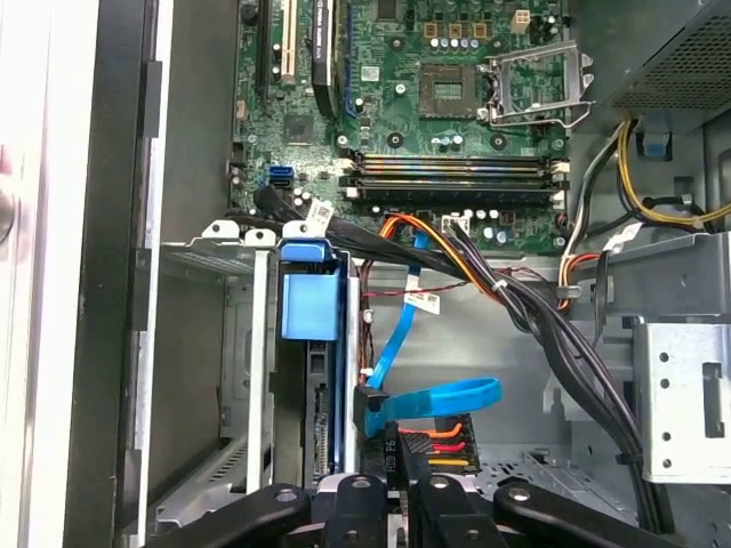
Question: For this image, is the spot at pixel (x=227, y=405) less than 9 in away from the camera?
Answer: Nope.

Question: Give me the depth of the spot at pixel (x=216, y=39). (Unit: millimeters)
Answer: It's roughly 287 mm from the lens.

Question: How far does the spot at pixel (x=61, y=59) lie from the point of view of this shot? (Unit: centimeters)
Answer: Looks like 36.2 cm.

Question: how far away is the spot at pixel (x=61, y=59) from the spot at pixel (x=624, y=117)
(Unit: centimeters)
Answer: 43.3 cm or so.

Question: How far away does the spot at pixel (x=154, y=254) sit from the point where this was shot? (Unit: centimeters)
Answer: Looks like 17.5 cm.

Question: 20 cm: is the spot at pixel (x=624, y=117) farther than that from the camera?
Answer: Yep.

